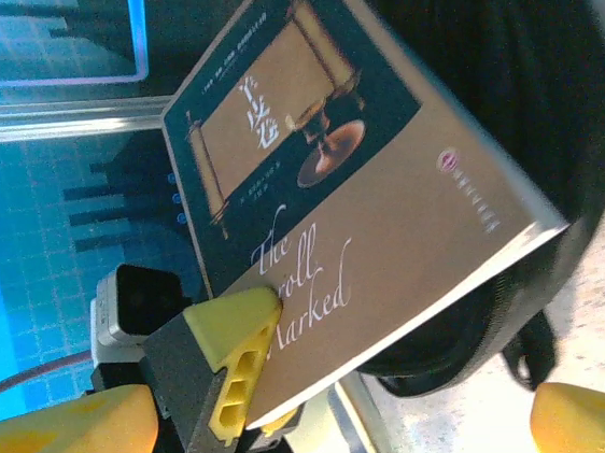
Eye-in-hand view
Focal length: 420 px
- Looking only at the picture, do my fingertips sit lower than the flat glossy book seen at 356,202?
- Yes.
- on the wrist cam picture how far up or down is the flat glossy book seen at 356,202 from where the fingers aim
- The flat glossy book seen at 356,202 is 1.7 centimeters up.
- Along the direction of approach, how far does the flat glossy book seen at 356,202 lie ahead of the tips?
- 8.3 centimeters from the fingertips.
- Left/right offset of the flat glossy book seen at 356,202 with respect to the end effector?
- I'd say 0.6 centimeters to the right.
